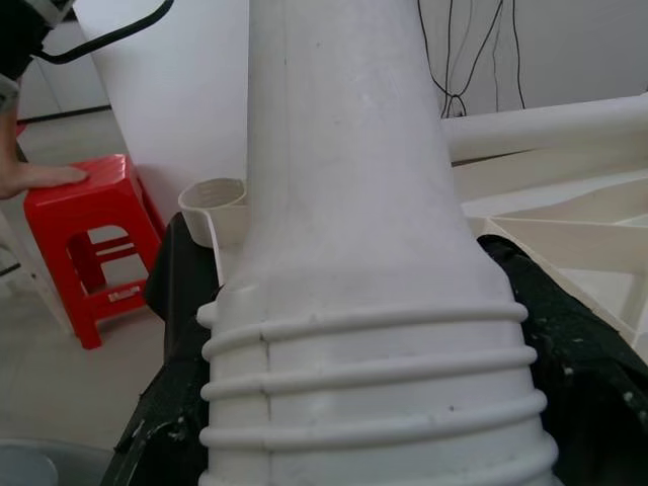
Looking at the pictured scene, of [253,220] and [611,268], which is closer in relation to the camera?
[253,220]

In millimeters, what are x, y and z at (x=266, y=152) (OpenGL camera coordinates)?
(-10, 14, -68)

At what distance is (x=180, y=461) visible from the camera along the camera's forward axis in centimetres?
6.2

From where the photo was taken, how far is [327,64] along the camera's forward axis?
6.5cm

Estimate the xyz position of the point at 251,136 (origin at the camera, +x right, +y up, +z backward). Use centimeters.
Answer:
(-1.3, 1.8, -7.3)

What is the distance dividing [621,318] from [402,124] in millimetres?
221

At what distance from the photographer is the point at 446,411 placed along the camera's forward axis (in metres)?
0.054

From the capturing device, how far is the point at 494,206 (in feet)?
0.995

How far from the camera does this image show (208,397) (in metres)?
0.061

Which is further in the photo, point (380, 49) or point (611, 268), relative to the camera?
point (611, 268)

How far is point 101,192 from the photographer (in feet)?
3.548

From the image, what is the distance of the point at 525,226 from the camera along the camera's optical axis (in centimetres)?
27.4

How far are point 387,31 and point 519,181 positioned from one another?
27.5 cm

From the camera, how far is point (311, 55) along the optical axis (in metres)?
0.067

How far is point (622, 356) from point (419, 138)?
0.043 metres

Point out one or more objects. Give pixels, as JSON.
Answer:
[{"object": "red stool", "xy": [101, 243]}]

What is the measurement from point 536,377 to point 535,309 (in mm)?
11
